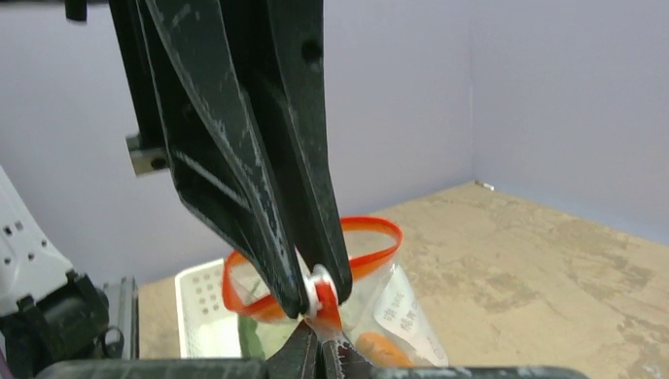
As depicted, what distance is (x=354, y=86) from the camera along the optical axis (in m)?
0.807

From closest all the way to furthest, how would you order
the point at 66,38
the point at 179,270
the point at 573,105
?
the point at 66,38 → the point at 573,105 → the point at 179,270

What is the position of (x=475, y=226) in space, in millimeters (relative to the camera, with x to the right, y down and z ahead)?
(244, 66, 736)

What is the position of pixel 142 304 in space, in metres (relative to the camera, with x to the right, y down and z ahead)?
(-0.302, 0.181, 0.647)

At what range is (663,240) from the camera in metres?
0.609

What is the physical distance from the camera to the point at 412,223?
0.785 metres

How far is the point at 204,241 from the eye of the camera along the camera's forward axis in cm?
76.1

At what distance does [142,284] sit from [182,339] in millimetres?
387

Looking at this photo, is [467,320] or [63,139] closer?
[467,320]

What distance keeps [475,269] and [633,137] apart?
0.984ft

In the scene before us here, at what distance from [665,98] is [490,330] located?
0.397 m

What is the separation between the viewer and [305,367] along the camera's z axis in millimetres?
89

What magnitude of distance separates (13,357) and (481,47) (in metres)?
0.875

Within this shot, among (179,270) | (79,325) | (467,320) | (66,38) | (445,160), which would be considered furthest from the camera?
(445,160)

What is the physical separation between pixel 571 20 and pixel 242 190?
70.7 cm

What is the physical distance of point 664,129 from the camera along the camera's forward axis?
579 mm

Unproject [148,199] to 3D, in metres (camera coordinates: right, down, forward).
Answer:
(-0.315, 0.017, 0.706)

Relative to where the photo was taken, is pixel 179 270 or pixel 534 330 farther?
pixel 179 270

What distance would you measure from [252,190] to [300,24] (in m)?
0.054

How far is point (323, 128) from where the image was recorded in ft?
0.442

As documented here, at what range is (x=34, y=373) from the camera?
380 mm

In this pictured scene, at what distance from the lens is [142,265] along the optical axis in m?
0.727
